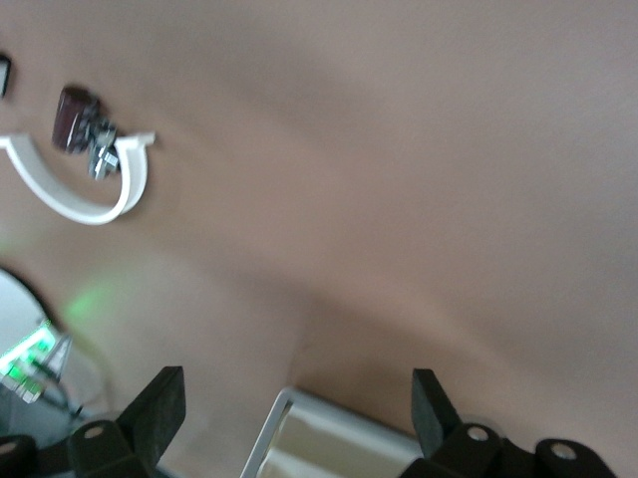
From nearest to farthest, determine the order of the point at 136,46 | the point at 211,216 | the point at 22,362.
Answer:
the point at 136,46 → the point at 211,216 → the point at 22,362

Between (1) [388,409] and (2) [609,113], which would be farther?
(1) [388,409]

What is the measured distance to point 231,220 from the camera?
1.243 feet

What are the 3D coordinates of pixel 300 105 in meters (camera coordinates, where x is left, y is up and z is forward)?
(0.017, 0.108, 0.301)

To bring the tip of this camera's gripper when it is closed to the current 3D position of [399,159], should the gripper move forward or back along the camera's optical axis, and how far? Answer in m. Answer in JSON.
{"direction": "forward", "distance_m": 0.133}

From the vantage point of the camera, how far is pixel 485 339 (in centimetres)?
35.3

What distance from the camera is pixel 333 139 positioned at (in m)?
0.306

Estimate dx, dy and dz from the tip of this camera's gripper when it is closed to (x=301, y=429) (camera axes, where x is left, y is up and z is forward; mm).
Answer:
(14, -159, 292)

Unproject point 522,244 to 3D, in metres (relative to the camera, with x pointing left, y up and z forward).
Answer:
(-0.156, -0.001, 0.299)

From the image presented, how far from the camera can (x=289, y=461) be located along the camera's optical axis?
0.400m

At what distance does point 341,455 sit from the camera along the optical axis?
1.464 feet

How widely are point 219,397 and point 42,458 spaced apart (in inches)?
18.88

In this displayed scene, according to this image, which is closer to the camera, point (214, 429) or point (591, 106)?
point (591, 106)

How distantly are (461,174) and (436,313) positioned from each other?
0.442 ft

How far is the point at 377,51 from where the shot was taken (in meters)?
0.266

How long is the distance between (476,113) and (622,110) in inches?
3.35

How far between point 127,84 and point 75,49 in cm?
5.5

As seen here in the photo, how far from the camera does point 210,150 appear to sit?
1.139 ft

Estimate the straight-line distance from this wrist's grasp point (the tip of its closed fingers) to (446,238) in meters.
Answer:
0.201

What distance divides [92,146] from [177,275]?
160 mm

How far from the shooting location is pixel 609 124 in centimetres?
24.4

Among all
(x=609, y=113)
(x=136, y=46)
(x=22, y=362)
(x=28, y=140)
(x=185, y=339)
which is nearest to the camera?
(x=609, y=113)

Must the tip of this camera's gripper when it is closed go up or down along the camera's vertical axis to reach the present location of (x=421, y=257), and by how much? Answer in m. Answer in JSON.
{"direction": "up", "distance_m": 0.050}

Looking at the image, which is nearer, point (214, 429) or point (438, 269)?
point (438, 269)

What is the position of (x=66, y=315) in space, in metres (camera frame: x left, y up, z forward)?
(0.377, -0.106, 0.564)

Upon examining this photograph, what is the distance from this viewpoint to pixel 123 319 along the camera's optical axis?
1.714 ft

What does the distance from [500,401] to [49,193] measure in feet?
1.724
